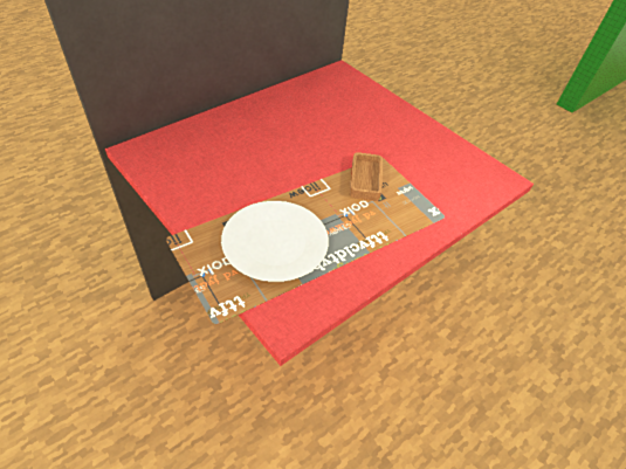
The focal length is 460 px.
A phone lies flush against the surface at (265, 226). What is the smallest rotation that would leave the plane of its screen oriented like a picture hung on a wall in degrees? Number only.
88
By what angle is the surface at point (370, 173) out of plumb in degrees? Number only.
90
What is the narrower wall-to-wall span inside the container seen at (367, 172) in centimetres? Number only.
5.8
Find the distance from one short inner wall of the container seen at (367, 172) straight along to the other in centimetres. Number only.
12.6
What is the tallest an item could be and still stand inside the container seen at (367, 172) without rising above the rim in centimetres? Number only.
1.8
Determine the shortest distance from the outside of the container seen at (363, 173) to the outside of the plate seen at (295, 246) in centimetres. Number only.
11.7
